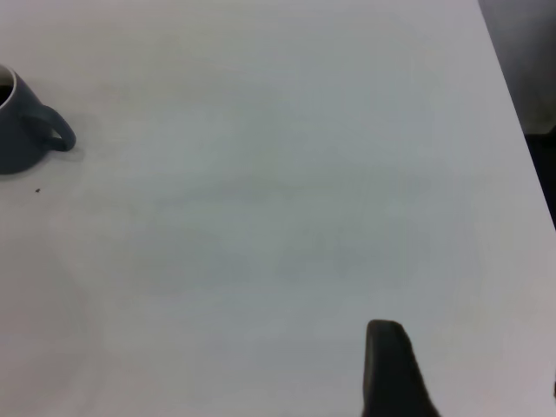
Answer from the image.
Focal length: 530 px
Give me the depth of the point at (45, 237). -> It's roughly 53.2 centimetres from the lens.
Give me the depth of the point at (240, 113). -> It's roughly 61.8 centimetres from the lens.
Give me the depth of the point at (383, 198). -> It's roughly 56.4 centimetres from the lens.
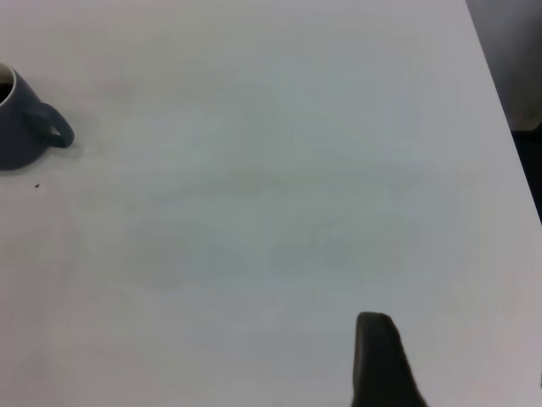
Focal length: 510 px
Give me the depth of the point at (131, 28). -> It's roughly 68.3 centimetres from the lens.
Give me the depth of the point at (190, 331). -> It's roughly 48.4 centimetres from the lens.
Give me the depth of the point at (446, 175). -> It's roughly 57.9 centimetres from the lens.
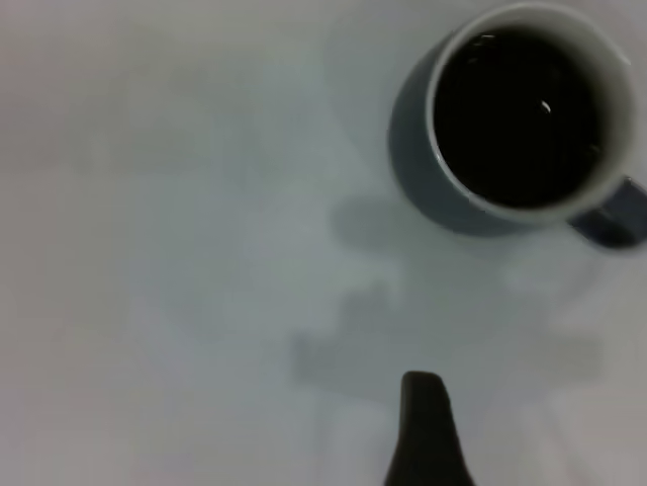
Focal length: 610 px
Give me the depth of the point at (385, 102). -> It's roughly 33.6 centimetres from the lens.
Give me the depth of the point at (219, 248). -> It's roughly 33.1 centimetres from the lens.
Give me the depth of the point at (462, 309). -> It's roughly 33.6 centimetres from the lens.
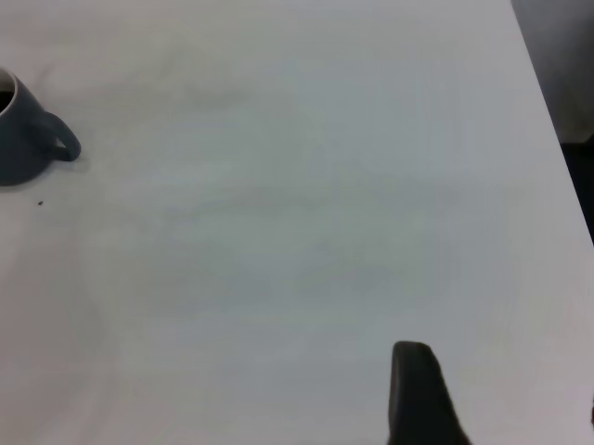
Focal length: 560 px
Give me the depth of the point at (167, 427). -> It's roughly 45.6 centimetres from the lens.
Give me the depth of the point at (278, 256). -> It's roughly 53.6 centimetres from the lens.
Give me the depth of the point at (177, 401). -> It's roughly 46.7 centimetres from the lens.
